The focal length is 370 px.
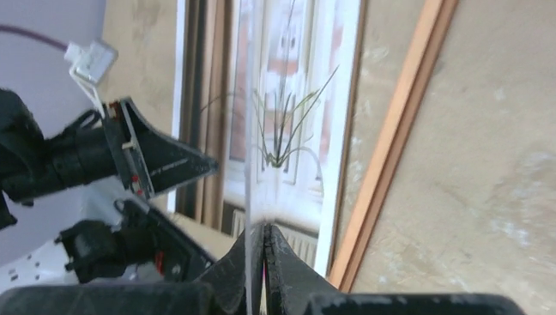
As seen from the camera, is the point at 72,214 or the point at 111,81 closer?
the point at 111,81

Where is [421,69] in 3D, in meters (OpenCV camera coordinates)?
(0.128, -0.078, 0.337)

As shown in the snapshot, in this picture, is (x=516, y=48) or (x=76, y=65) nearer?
(x=516, y=48)

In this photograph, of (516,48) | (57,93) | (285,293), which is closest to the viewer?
(285,293)

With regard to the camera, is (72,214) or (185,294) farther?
(72,214)

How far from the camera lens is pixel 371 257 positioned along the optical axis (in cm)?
38.2

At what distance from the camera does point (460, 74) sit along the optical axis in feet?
1.044

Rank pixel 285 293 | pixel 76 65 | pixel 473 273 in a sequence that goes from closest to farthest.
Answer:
pixel 285 293 → pixel 473 273 → pixel 76 65

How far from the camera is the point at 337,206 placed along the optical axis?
15.83 inches

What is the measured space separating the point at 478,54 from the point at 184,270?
47.7cm

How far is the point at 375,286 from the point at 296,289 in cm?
33.1

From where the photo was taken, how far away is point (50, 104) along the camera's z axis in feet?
2.304

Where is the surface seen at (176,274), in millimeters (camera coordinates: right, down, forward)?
(-163, 186, 584)

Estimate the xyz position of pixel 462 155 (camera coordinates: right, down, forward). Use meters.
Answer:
(0.158, -0.001, 0.321)

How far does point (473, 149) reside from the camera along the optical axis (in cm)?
31.6

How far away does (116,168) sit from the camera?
375 millimetres

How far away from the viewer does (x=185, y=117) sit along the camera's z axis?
55.6 cm

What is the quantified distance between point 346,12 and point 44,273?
502 millimetres

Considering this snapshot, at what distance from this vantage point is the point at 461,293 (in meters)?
0.328

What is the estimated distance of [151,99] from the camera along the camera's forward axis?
0.617 m

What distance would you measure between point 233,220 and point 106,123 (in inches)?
8.51

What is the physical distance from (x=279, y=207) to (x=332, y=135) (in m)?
0.109

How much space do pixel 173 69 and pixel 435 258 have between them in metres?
0.446
